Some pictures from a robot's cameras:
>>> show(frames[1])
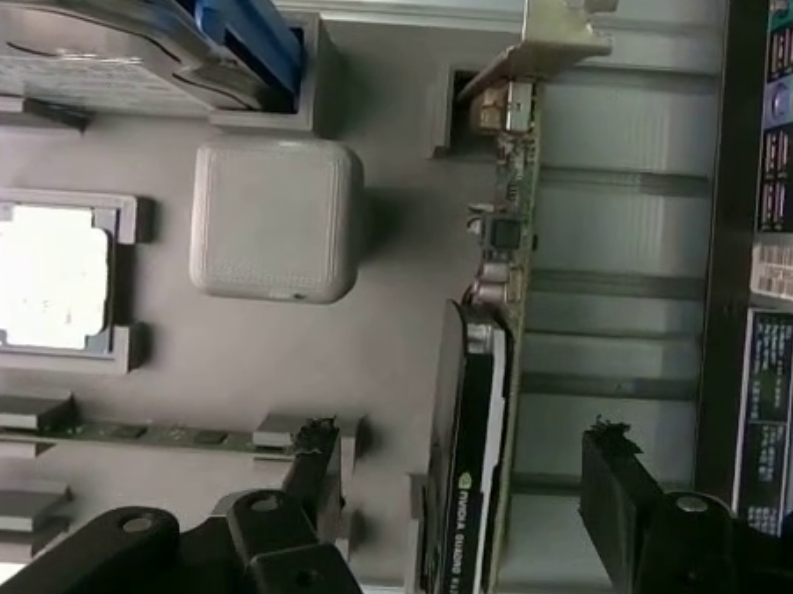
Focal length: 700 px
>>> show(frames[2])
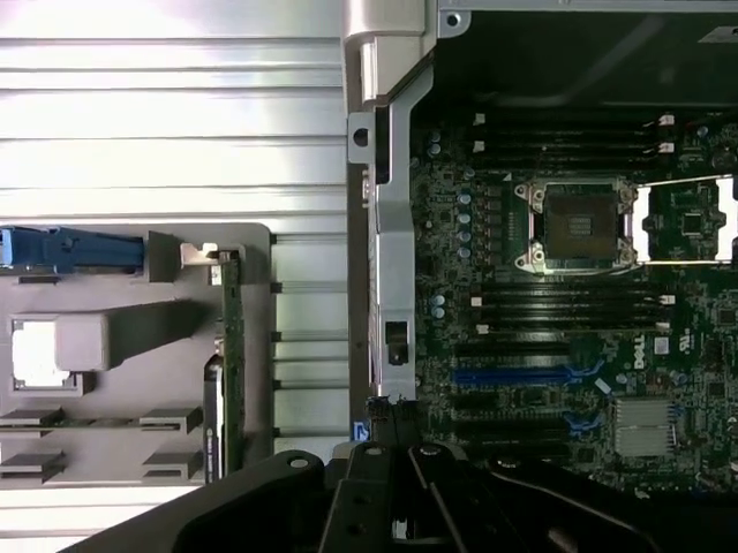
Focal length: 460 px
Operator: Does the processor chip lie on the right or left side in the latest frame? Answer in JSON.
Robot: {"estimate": "right"}
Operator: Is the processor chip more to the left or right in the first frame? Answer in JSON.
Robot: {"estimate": "left"}
